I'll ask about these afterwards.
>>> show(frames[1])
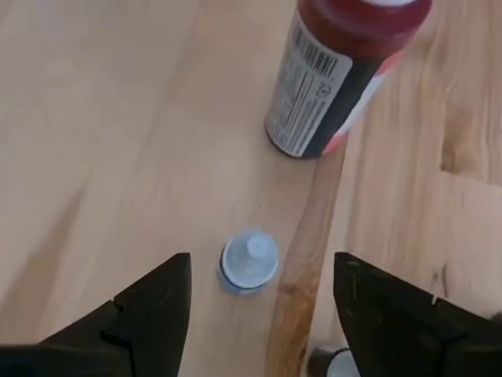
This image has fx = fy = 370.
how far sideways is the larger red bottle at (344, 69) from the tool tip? From here, 2 centimeters right.
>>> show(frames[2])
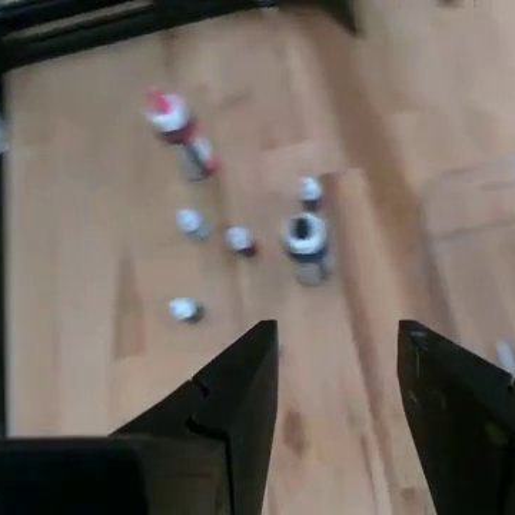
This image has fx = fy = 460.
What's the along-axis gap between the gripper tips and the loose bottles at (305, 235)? 22 centimeters forward.
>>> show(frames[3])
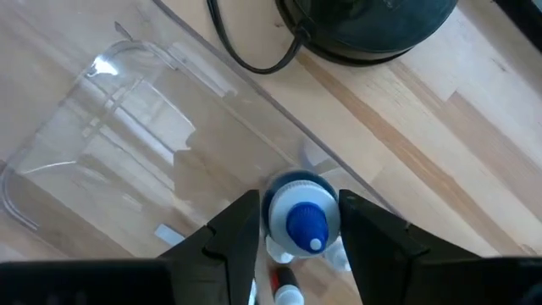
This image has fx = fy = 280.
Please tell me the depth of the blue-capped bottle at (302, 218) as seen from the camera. 9 centimeters.
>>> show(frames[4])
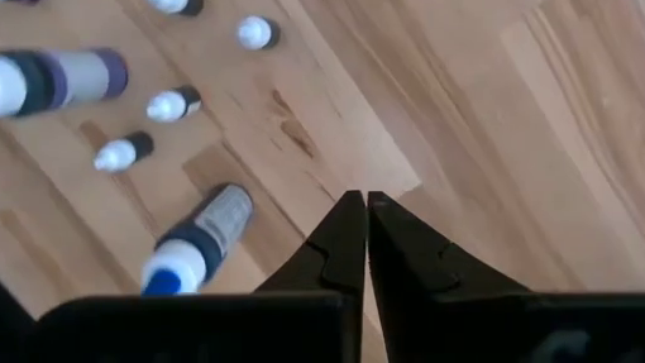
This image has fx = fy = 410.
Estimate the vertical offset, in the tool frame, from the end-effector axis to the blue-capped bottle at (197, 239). Jog 7 centimeters down.
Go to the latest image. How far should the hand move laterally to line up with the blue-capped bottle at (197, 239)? About 8 centimeters left, I think.
